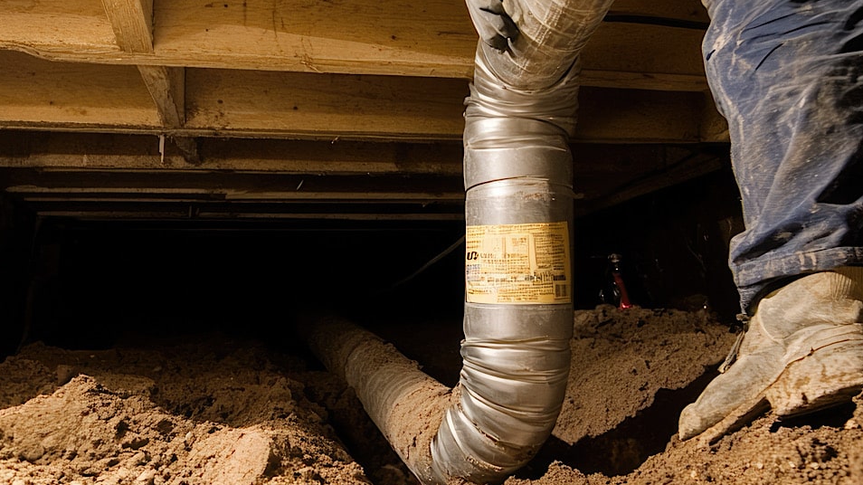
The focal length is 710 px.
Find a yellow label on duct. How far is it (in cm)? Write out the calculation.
Location: (518, 264)
Edge pixels: (466, 264), (569, 263)
Span in pixels = √((569 − 466)² + (264 − 263)²) = 103 px
True span ≈ 15.2 cm
Distance from the camera = focal length × true span / span in pixels = 710 × 15.2 / 103 = 104.8 cm
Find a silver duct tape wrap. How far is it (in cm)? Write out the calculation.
Location: (516, 298)
Edge pixels: (496, 480), (528, 92)
Span in pixels = √((528 − 496)² + (480 − 92)²) = 389 px
True span ≈ 57.7 cm
Distance from the camera = focal length × true span / span in pixels = 710 × 57.7 / 389 = 105.3 cm
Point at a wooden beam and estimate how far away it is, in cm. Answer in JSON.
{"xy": [258, 105], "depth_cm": 160.4}
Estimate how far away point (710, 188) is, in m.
2.078
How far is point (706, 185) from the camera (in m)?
2.099
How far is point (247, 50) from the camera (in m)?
1.283
